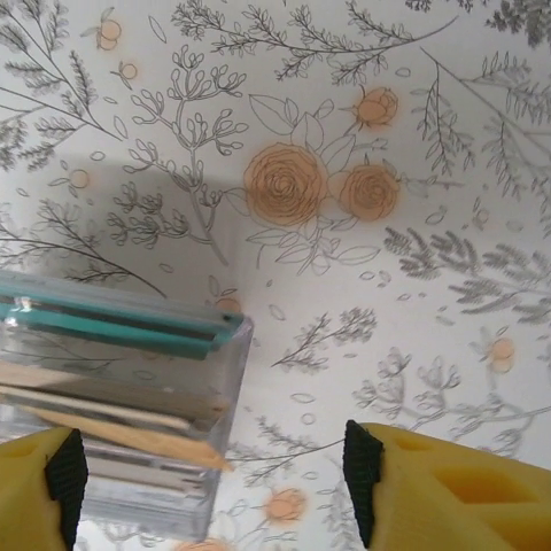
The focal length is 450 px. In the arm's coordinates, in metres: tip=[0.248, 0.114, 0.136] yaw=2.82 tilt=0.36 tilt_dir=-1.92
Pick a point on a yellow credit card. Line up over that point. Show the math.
Yellow credit card: pixel (126, 434)
Spot straight below the gripper: (209, 328)
Error right in the picture ≈ -0.032 m
Error up in the picture ≈ -0.030 m
Picture right, in the arm's axes = (cos(yaw), sin(yaw)) = (cos(2.82), sin(2.82)) = (-0.949, 0.316)
Picture up, in the arm's axes = (-sin(yaw), cos(yaw)) = (-0.316, -0.949)
Move = error right × picture right + error up × picture up = -0.032 × (-0.949, 0.316) + (-0.030) × (-0.316, -0.949) = (0.040, 0.018) m
Target = tip + move = (0.248, 0.114) + (0.040, 0.018) = (0.288, 0.132) m
Distance to move = √(0.040² + 0.018²) = 0.044 m
Lined up before moving (within 0.02 m)? 0.044 ≥ 0.02, so no
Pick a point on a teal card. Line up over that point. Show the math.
Teal card: pixel (98, 316)
Spot straight below the gripper: (209, 328)
Error right in the picture ≈ -0.037 m
Error up in the picture ≈ 0.019 m
Picture right, in the arm's axes = (cos(yaw), sin(yaw)) = (cos(2.82), sin(2.82)) = (-0.949, 0.316)
Picture up, in the arm's axes = (-sin(yaw), cos(yaw)) = (-0.316, -0.949)
Move = error right × picture right + error up × picture up = -0.037 × (-0.949, 0.316) + 0.019 × (-0.316, -0.949) = (0.029, -0.030) m
Target = tip + move = (0.248, 0.114) + (0.029, -0.030) = (0.277, 0.084) m
Distance to move = √(0.029² + (-0.030)²) = 0.042 m
Lined up before moving (within 0.02 m)? 0.042 ≥ 0.02, so no
